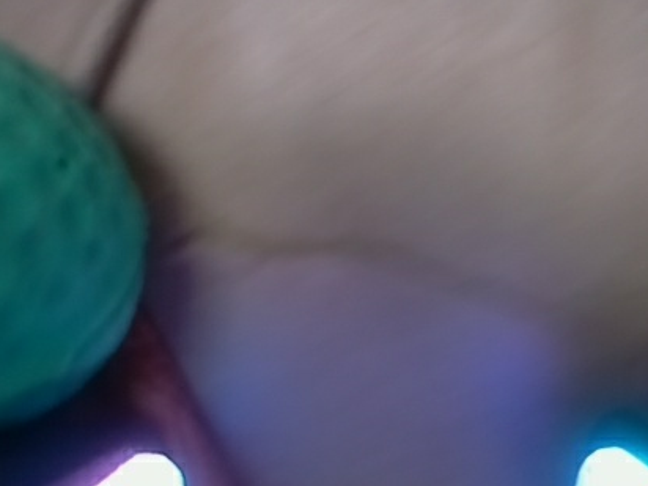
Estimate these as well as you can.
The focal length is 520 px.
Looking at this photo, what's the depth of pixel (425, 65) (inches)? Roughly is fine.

3 inches

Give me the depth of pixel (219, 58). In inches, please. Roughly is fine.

3 inches

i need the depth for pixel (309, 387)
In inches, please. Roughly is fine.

3 inches

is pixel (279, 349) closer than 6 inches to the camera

Yes

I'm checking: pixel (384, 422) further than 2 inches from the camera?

Yes

